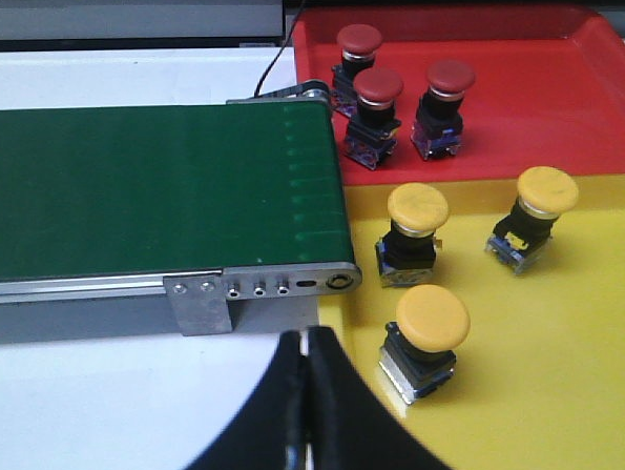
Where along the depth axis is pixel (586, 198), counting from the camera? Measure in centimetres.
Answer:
Around 41 centimetres.
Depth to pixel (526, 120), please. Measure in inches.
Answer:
Around 19 inches.
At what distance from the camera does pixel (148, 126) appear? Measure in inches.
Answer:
Around 14 inches.
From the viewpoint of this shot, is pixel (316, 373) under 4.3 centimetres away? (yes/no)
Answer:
No.
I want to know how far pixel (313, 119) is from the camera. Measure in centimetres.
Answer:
Around 38 centimetres.
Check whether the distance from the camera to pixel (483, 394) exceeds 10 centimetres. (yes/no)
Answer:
Yes.
